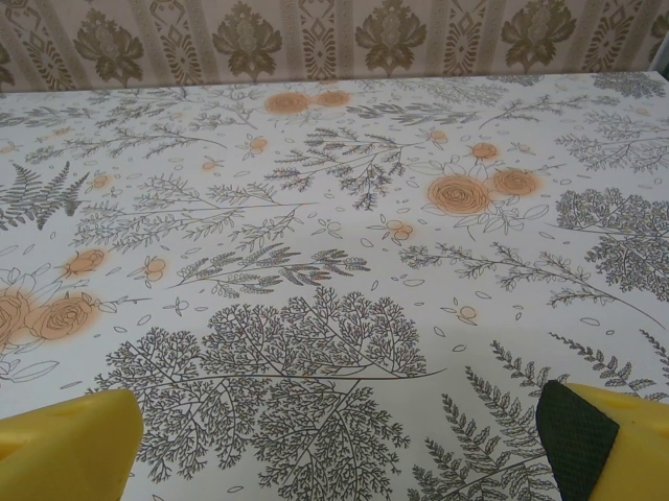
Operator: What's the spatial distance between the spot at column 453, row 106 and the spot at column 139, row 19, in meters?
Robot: 0.308 m
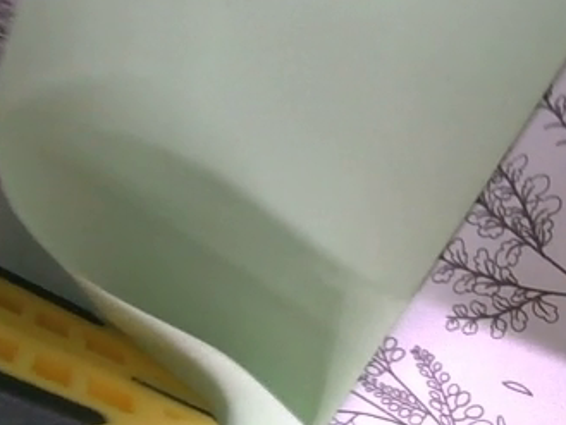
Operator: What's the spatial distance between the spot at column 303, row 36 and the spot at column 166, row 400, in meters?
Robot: 0.074 m
